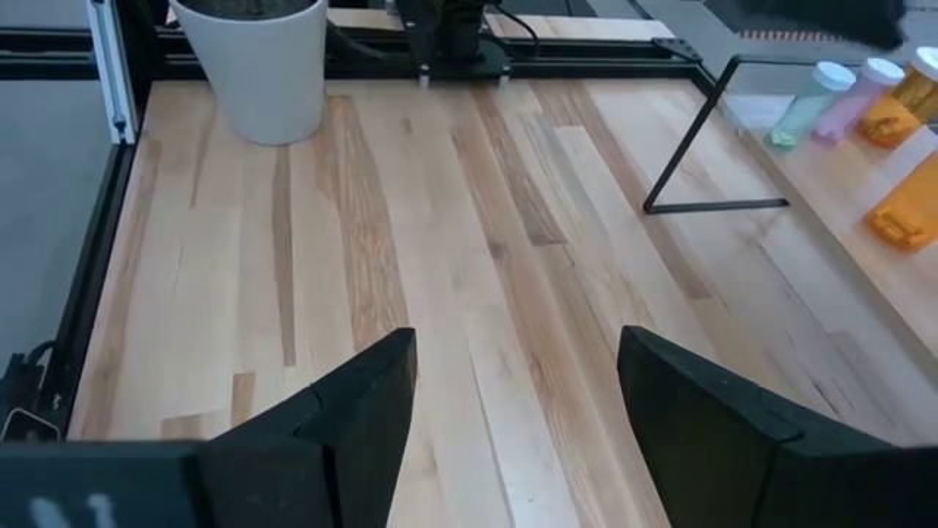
> Sideways distance, fingertips to the orange bottle located at (903, 214) in centimetres?
27.0cm to the right.
> Sideways distance, fingertips to the white pot located at (261, 56) in centimetres?
19.5cm to the left.
> Sideways distance, fingertips to the small pink bottle located at (881, 74) in centimetres?
28.2cm to the right.
> how far ahead of the gripper tips is the orange bottle located at (903, 214) along its axis
Measure in centimetres.
20.6cm.
> Distance the end effector must still advance to draw even with the small pink bottle located at (881, 74) in centimetres?
27.3cm.
